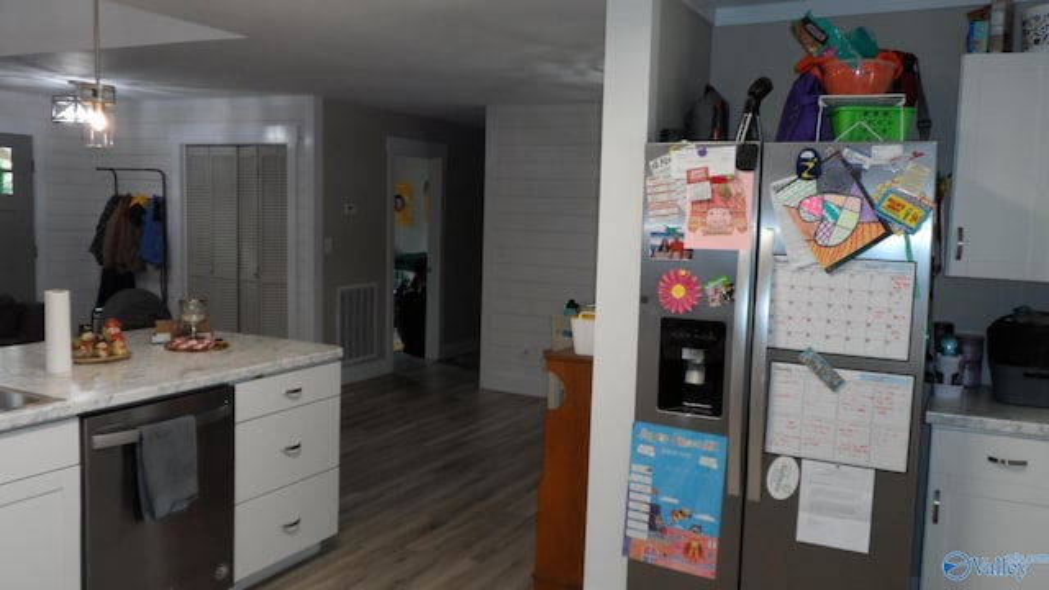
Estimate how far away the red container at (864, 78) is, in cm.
273.6
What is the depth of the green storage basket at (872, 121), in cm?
265.4
